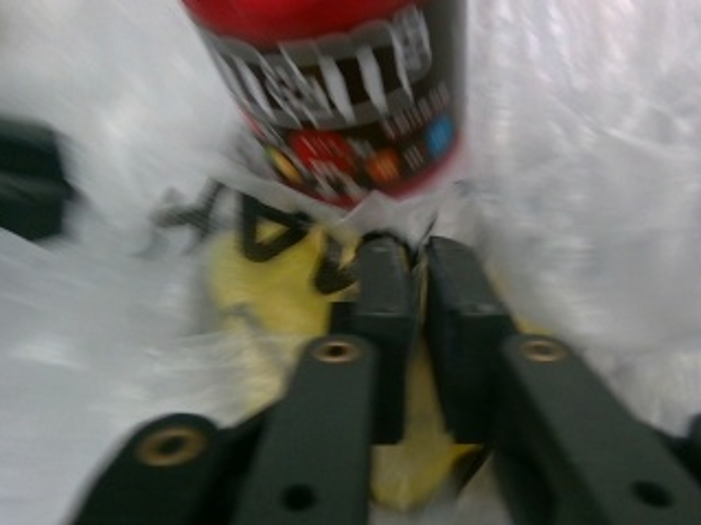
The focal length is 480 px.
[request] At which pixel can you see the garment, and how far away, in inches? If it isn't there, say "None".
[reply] None
[request] Does the yellow packet at pixel x=250, y=289 fall at a range of less than 2 inches from the camera? If it isn't there, say "None".
[reply] Nope
[request] What's the spatial distance between the point at x=217, y=283 and the point at x=583, y=331, in inches?
[reply] 3.7
[request] How far away does the point at x=128, y=160 sit from the point where this was shot, in inches?
[reply] 6.7
